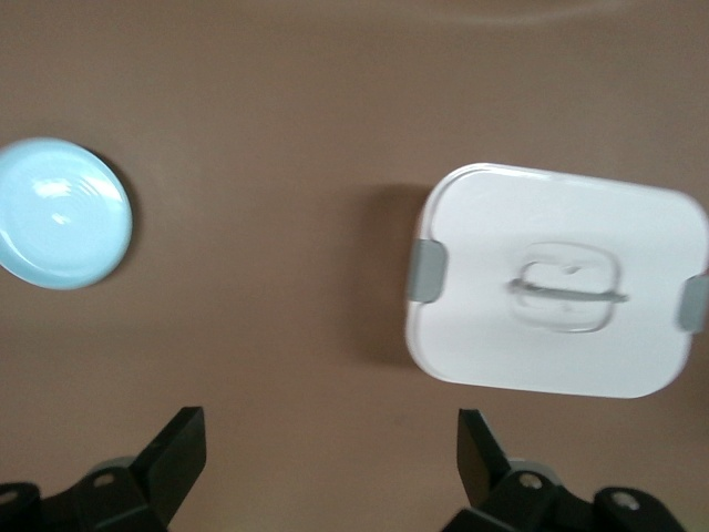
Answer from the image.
distance from camera to the white lidded box at 559,283?
0.465 m

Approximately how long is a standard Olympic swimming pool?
About 50 metres.

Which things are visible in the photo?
The photo shows a light blue plate, a white lidded container with grey clips, a brown surface and two black gripper fingers.

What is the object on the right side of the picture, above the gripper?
It is a white container with a lid and grey clips.

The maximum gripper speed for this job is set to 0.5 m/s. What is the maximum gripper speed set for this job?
The maximum gripper speed is set to 0.5 m/s.

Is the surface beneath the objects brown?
Yes, it is brown.

Q: distance between the white lidded box at 559,283 and the light blue plate at 61,211?
0.614 m

Does the gap between the lens and the light blue plate at 61,211 exceed 1.2 m? Return a boolean.
false

